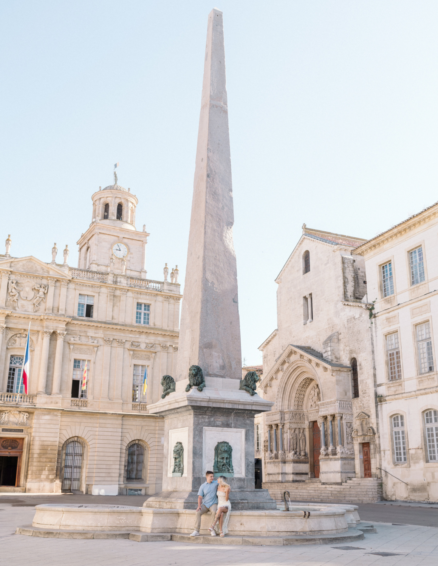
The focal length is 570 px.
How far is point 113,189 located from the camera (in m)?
44.8

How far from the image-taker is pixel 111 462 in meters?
34.1

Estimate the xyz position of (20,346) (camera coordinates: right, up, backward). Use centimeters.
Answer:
(-1179, -378, -3388)

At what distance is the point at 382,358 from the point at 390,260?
4394mm

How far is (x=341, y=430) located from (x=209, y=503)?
754 inches

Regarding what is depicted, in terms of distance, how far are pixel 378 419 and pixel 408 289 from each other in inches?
231

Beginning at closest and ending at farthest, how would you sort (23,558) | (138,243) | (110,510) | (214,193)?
(23,558) < (110,510) < (214,193) < (138,243)

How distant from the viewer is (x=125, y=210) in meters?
44.9

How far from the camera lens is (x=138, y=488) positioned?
3441cm

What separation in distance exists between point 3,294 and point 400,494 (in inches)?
949

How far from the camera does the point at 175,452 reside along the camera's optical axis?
980 centimetres

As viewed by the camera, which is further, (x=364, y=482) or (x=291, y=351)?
(x=291, y=351)

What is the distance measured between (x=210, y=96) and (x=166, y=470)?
745 cm

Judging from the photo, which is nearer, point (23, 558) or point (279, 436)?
point (23, 558)

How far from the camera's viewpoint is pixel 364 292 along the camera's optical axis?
1158 inches

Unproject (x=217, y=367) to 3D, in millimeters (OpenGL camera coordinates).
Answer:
(-27, -1523, -10250)

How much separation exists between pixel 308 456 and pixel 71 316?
1634 centimetres

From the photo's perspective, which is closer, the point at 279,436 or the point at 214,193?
the point at 214,193

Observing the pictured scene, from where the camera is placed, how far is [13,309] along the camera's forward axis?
33750mm

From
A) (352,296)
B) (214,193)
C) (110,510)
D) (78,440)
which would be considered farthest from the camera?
(78,440)

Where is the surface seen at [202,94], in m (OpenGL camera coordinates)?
(-0.36, 4.08, -12.33)

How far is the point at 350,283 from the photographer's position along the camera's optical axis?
95.8ft

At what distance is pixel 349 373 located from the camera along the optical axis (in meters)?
27.3
